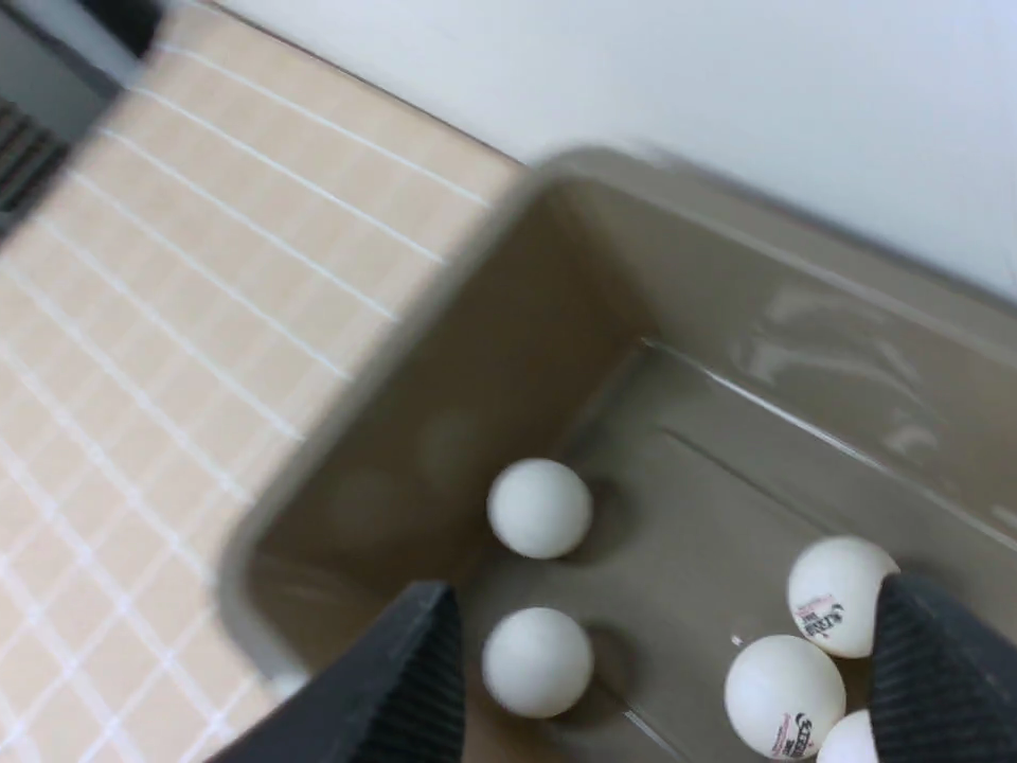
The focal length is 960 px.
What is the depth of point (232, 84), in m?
0.668
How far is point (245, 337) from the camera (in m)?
0.543
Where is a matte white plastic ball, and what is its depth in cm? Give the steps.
Location: (783, 685)
Endpoints: (733, 662), (828, 729)
Apparent size = √((828 - 733)² + (729 - 662)²) = 116 px
True size ≈ 3.7 cm
Distance from the camera = focal length × true size / apparent size = 960 × 3.7 / 116 = 30.6 cm
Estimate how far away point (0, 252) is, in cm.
68.2
